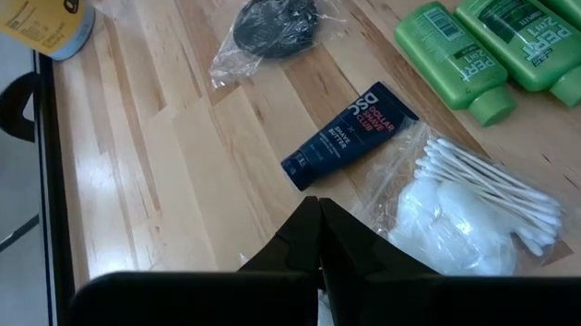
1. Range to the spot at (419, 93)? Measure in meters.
It's roughly 0.223 m from the lens.
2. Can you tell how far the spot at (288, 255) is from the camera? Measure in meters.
I'd say 0.064 m.
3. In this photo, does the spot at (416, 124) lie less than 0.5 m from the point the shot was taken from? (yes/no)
Yes.
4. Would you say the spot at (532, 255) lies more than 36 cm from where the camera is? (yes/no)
No.
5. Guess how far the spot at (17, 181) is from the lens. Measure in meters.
2.174 m, roughly.
